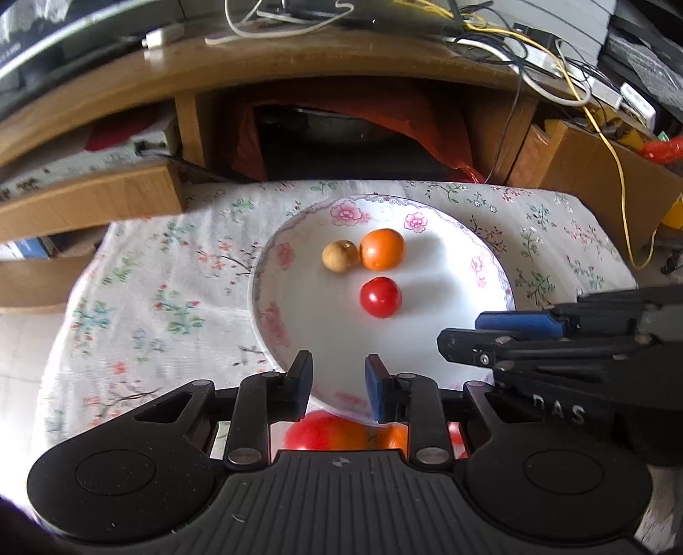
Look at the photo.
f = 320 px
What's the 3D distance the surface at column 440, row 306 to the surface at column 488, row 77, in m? approx. 0.245 metres
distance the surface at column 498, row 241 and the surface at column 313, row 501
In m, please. approx. 0.298 metres
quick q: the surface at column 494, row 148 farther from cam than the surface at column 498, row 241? yes
